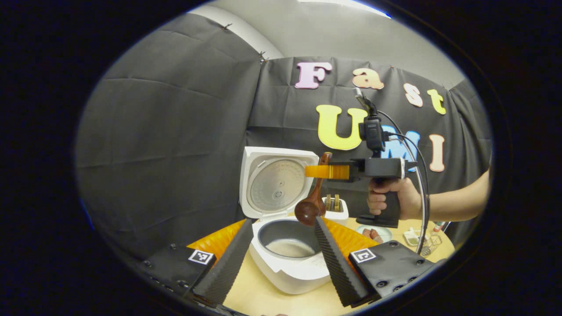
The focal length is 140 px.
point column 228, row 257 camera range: 6.7 centimeters
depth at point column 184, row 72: 49.6 centimeters
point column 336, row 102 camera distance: 86.3 centimeters
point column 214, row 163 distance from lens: 79.7 centimeters
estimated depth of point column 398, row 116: 69.4 centimeters
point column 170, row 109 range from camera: 51.1 centimeters
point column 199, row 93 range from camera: 63.3 centimeters
